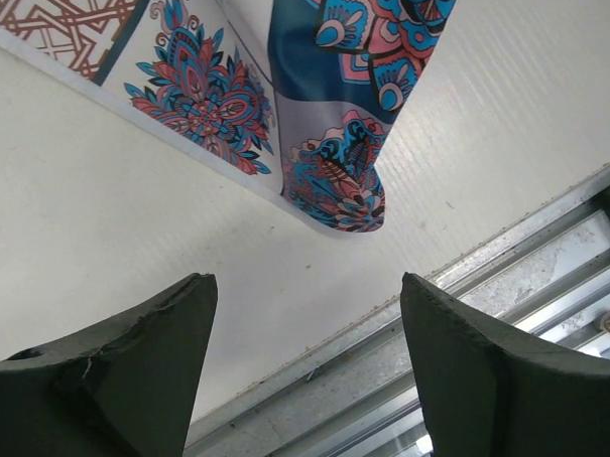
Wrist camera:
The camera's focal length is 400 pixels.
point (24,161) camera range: 22.3 centimetres
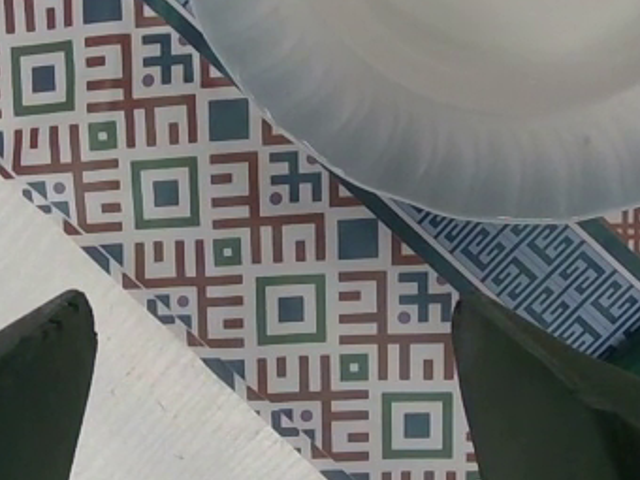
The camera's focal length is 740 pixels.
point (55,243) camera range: 27.0 centimetres
